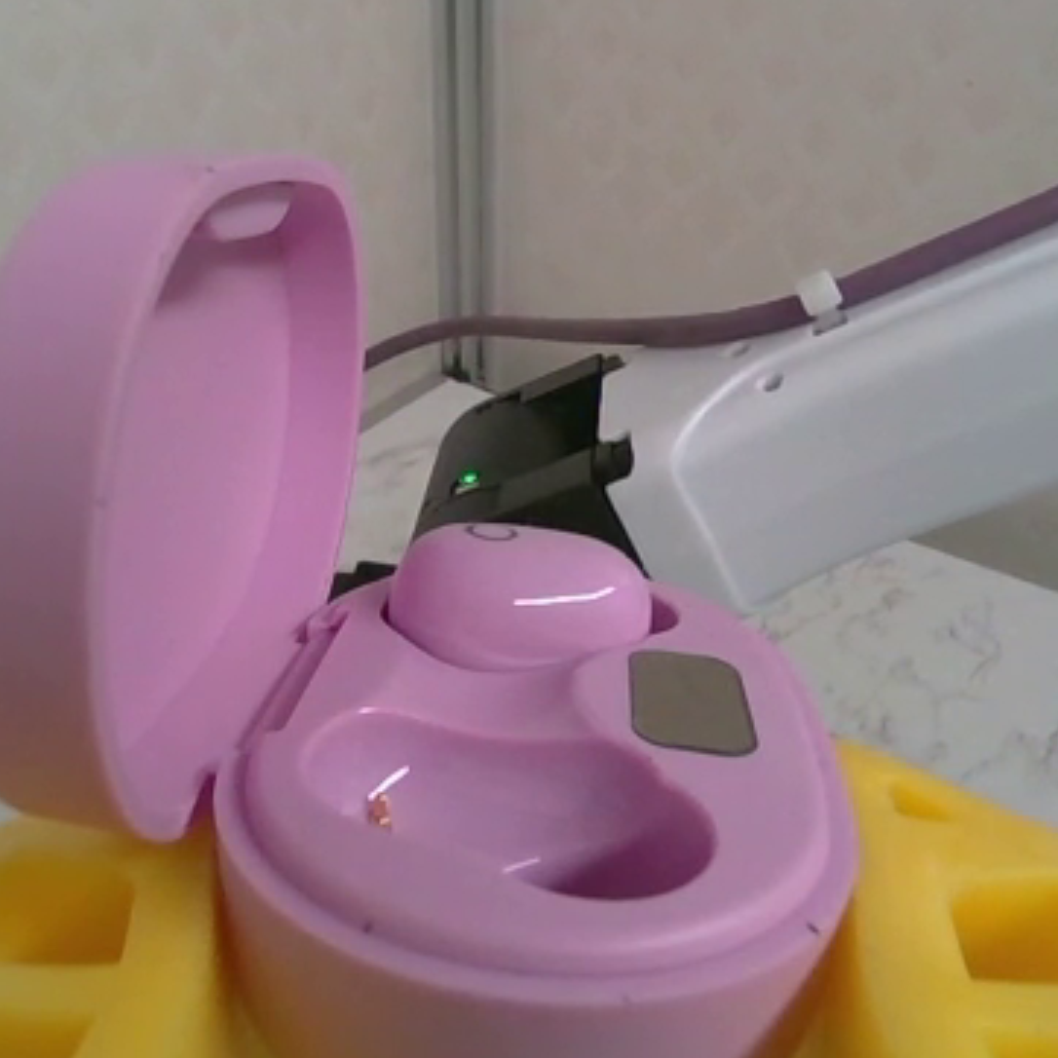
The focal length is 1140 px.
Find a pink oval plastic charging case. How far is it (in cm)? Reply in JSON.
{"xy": [507, 936], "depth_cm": 5.4}
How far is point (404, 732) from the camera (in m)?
0.075
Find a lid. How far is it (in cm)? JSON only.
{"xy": [138, 498], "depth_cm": 7.7}
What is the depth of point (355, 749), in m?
0.072
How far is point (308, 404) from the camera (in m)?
0.102
